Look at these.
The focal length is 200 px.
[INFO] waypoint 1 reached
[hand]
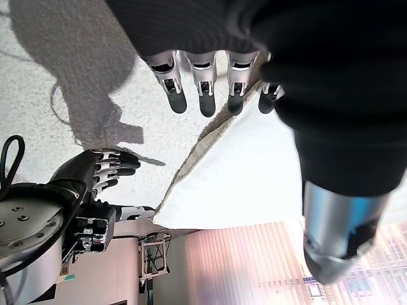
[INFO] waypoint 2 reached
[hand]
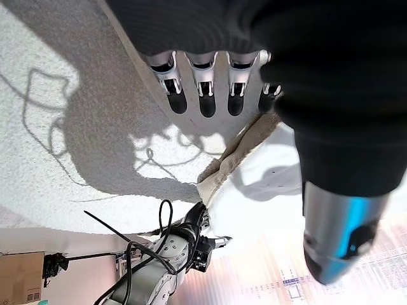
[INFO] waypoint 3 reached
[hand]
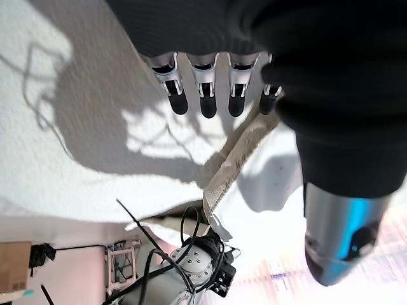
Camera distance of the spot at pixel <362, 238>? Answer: Approximately 70 millimeters.
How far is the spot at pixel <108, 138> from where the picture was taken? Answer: Its depth is about 321 millimeters.
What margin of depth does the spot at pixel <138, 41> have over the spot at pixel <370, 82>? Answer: Around 37 millimeters, I think.
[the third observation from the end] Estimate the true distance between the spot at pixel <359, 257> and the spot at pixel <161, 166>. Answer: Straight line: 376 millimeters.
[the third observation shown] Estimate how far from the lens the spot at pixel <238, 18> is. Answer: 62 millimeters from the camera.
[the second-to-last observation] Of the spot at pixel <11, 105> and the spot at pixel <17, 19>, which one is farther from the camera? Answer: The spot at pixel <11, 105> is further.
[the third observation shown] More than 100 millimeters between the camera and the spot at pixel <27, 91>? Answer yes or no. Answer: yes
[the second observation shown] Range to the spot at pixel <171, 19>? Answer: Somewhere near 67 millimeters.
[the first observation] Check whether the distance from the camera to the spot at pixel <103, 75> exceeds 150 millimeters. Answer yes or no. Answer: yes
